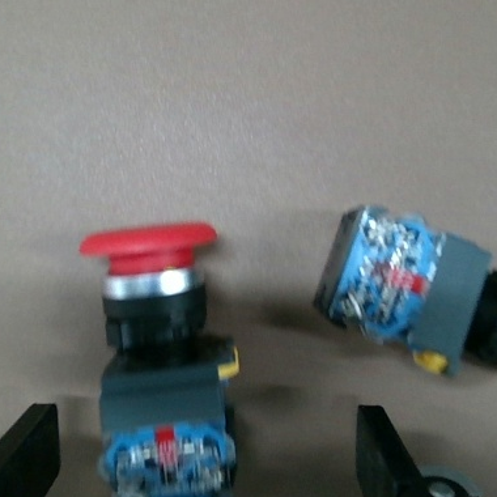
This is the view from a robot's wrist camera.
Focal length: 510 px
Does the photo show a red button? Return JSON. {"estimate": true}
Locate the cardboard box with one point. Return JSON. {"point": null}
